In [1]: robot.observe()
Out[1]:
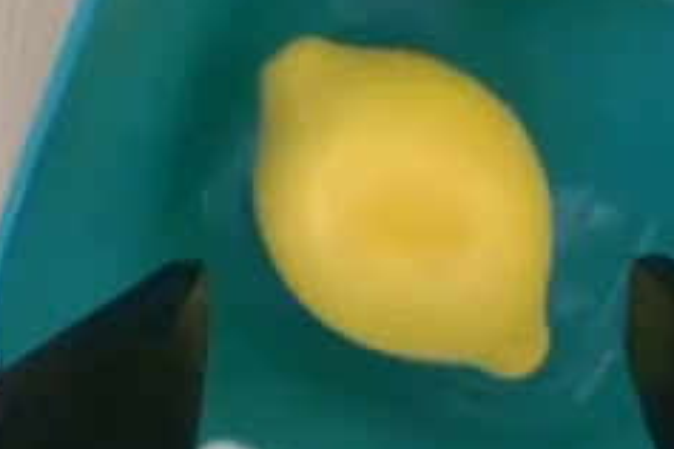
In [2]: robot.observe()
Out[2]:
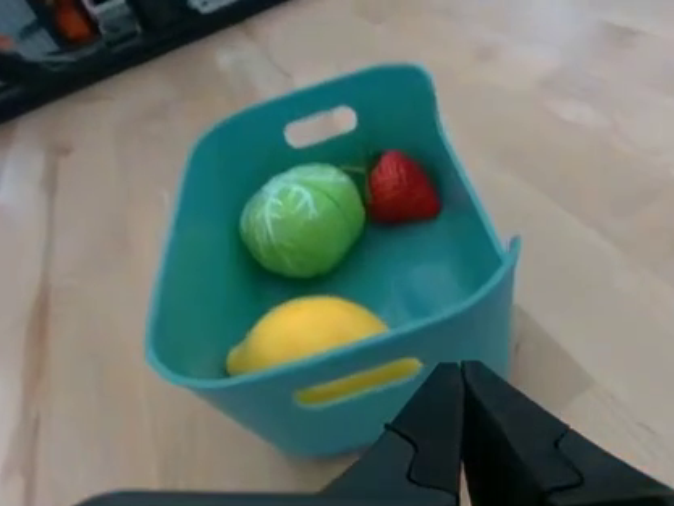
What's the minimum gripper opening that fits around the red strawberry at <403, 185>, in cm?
3.0

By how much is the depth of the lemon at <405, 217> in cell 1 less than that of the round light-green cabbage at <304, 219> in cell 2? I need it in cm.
8.0

